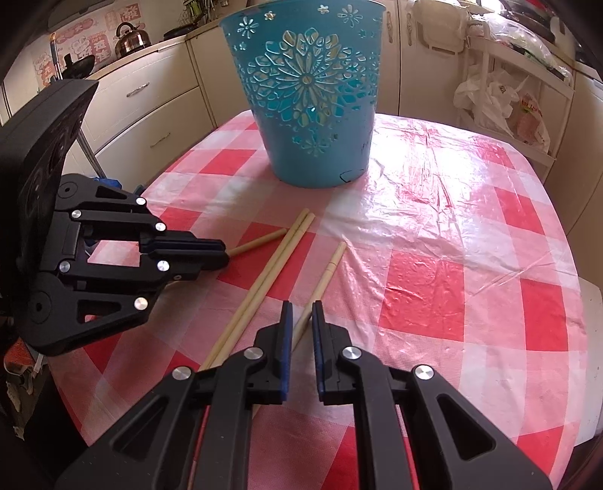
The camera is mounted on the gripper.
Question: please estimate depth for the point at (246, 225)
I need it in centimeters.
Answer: That's 18.0 centimeters.

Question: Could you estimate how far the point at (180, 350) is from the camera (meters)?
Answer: The depth is 0.120 meters.

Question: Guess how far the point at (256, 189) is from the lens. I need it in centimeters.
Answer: Depth: 20.7 centimeters.

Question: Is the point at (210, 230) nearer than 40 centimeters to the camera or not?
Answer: Yes

